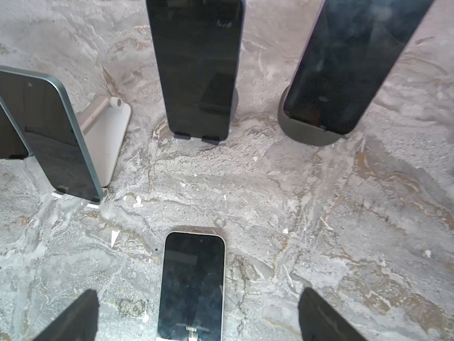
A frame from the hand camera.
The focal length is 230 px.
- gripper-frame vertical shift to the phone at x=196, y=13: 109 millimetres up
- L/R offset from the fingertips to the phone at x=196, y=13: 2 millimetres to the right
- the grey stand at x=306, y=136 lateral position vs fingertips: 136 millimetres to the right
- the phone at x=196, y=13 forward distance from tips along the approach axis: 127 millimetres
